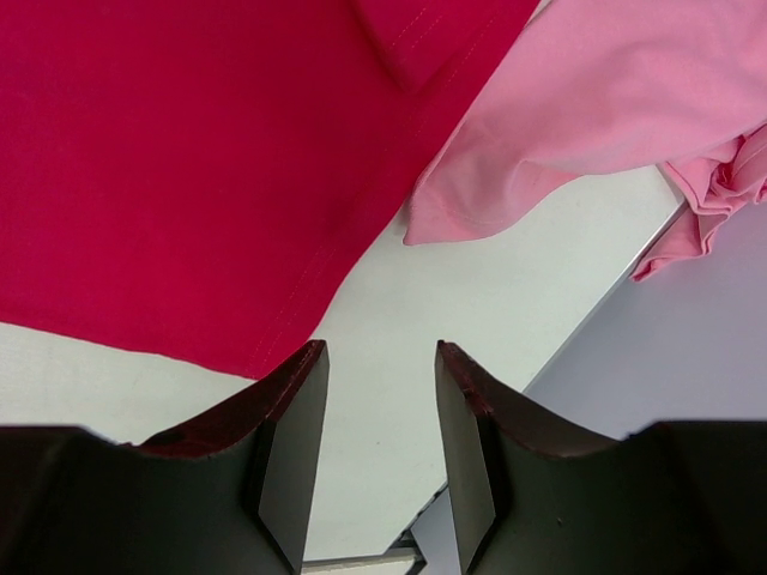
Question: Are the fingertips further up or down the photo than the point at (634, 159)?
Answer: down

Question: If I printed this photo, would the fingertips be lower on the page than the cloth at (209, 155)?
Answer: yes

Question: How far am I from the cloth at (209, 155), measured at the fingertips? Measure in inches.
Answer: 4.1 inches

